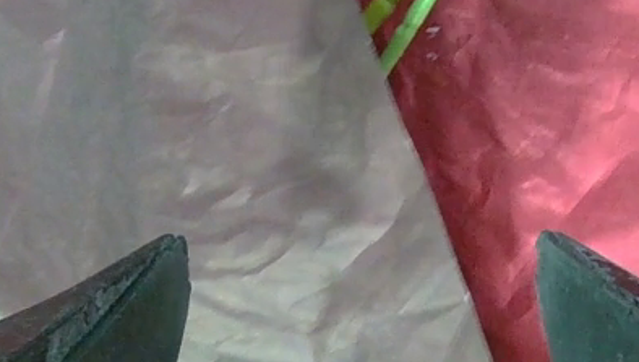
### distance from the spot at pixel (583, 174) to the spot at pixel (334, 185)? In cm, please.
7.3 centimeters.

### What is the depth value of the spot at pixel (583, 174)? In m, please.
0.200 meters.

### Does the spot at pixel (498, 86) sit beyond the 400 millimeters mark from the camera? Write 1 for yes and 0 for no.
0

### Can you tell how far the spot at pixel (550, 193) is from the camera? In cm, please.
20.6 centimeters.

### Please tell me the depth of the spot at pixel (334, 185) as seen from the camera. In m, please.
0.195 meters.

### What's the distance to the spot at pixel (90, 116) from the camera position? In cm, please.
25.6 centimeters.

